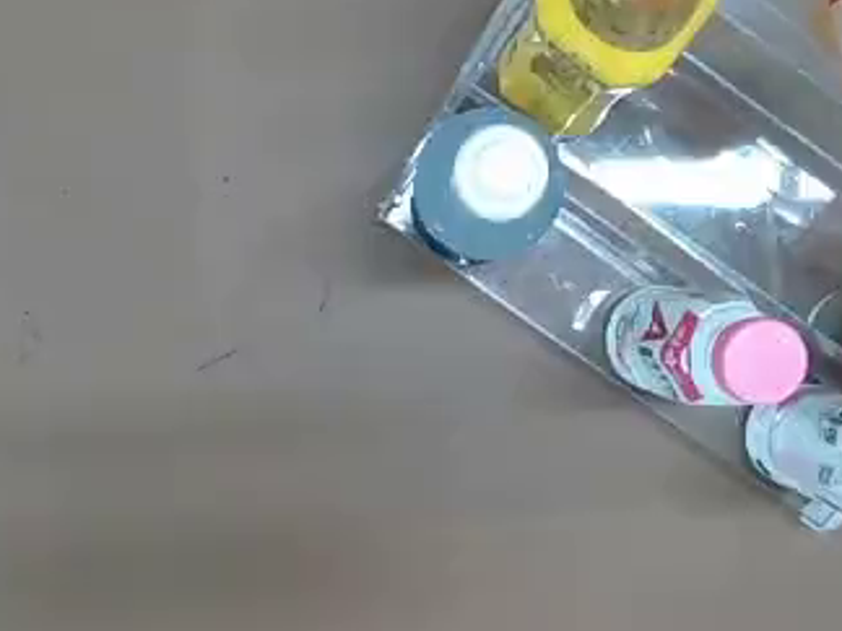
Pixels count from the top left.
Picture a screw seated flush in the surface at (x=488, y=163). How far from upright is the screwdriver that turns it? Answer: 1°
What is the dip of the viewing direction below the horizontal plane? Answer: 88°
